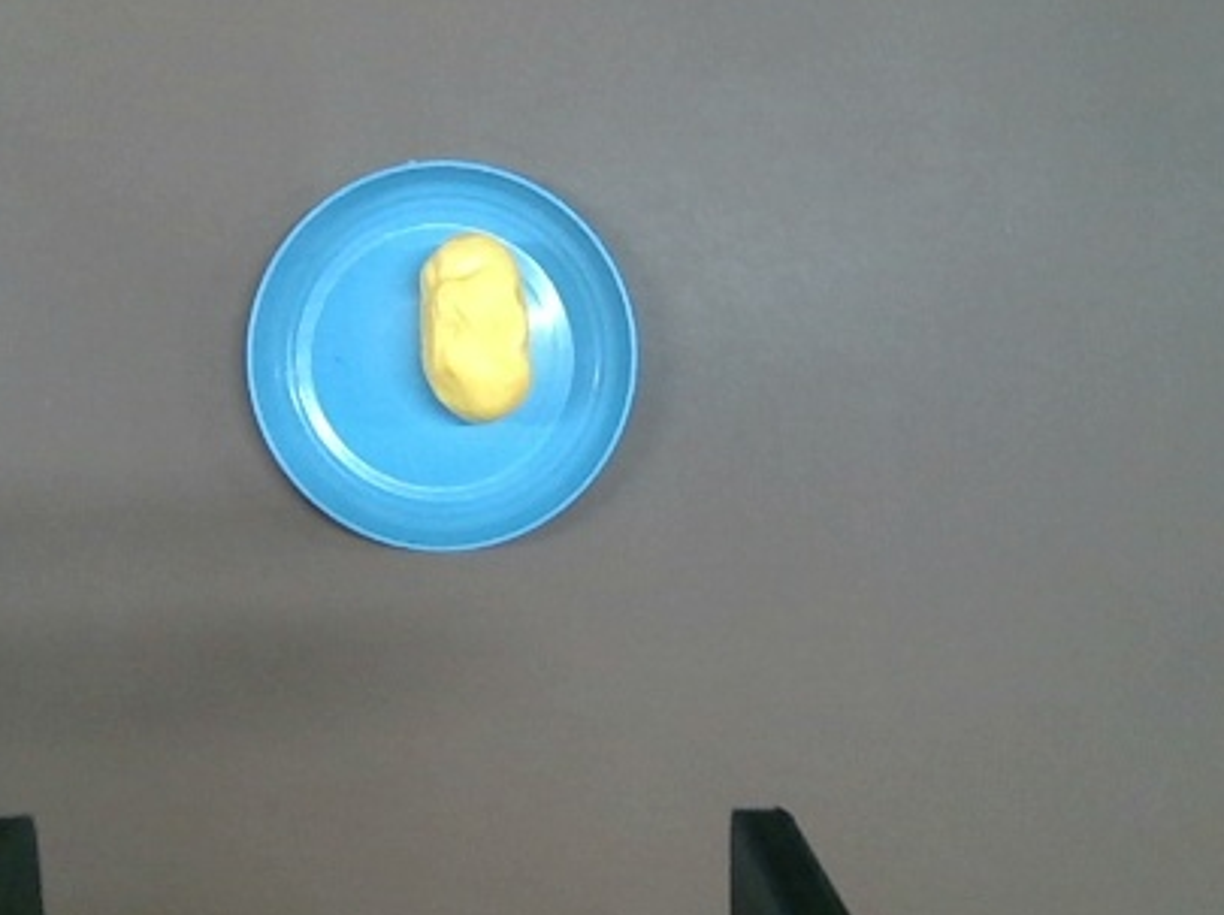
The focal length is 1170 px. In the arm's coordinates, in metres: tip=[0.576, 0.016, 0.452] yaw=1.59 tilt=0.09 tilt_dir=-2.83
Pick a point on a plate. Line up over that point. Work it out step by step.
Plate: at (427, 478)
Where the gripper would land: (457, 495)
Offset right in the image ≈ -0.015 m
Offset up in the image ≈ 0.008 m
Image right, in the arm's axes = (cos(yaw), sin(yaw)) = (cos(1.59), sin(1.59)) = (-0.019, 1.000)
Image up, in the arm's axes = (-sin(yaw), cos(yaw)) = (-1.000, -0.019)
Move = offset right × image right + offset up × image up = -0.015 × (-0.019, 1.000) + 0.008 × (-1.000, -0.019) = (-0.008, -0.015) m
Target = tip + move = (0.576, 0.016) + (-0.008, -0.015) = (0.568, 0.001) m
Length of the move = √((-0.008)² + (-0.015)²) = 0.017 m
Lined up already (within 0.02 m)? 0.017 < 0.02, so yes
